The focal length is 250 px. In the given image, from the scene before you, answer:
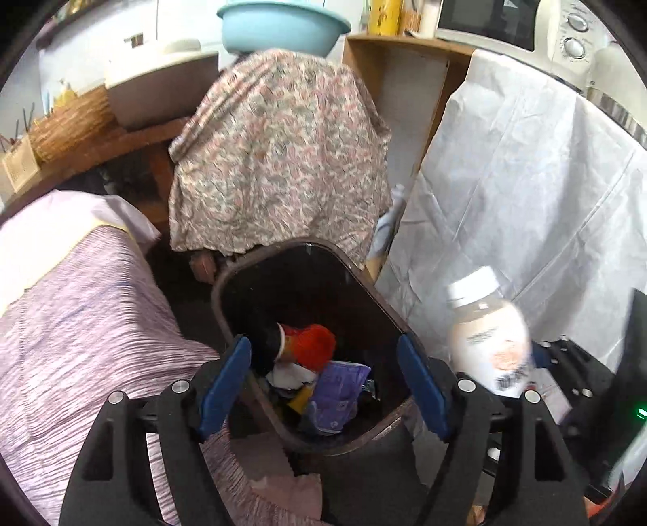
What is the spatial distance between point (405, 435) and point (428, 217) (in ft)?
2.114

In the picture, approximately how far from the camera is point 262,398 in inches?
9.33

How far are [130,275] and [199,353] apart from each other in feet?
0.266

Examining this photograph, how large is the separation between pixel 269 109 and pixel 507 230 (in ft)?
1.576

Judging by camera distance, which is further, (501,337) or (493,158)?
(493,158)

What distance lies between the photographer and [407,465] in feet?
1.831

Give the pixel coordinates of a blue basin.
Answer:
(284,25)

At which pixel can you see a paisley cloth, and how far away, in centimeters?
(279,161), 51.3 centimeters

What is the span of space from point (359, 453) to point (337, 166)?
800mm

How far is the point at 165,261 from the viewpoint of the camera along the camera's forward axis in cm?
68.3

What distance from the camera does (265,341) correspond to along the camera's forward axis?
1.385 feet

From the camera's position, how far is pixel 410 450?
0.592 m

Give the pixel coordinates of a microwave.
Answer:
[505, 20]

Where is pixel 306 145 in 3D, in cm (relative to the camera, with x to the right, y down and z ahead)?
(-4.1, -27.4, 49.3)

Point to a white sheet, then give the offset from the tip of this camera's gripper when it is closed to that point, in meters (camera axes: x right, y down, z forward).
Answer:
(525, 202), offset (0.282, -0.132, 0.124)

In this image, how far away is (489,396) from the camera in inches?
2.50

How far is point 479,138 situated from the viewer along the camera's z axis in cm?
29.4

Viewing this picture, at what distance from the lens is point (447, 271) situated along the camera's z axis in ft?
1.378

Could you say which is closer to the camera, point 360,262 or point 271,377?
point 271,377

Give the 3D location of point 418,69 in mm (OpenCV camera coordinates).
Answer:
(310, -668, 574)

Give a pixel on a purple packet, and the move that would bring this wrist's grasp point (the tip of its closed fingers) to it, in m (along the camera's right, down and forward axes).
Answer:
(339, 388), offset (0.027, 0.172, 0.275)

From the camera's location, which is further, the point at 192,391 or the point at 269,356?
the point at 269,356

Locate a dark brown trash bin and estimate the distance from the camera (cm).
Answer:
(388, 315), 31.8 cm
